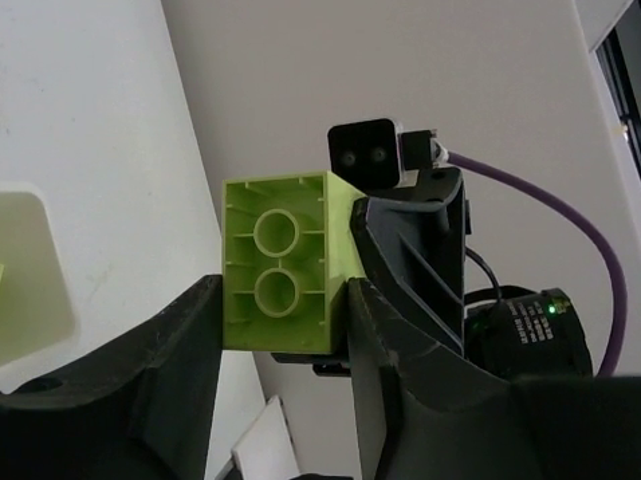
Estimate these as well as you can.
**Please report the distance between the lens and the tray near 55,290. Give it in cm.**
30.4 centimetres.

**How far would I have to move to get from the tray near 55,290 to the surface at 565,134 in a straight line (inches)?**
The distance is about 25.2 inches.

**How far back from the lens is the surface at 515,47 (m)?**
The surface at 515,47 sits about 0.695 metres away.

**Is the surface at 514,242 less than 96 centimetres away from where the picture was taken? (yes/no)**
yes

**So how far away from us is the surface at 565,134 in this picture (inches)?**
That's 27.2 inches.

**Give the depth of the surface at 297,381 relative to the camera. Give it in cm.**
That's 77.4 centimetres.

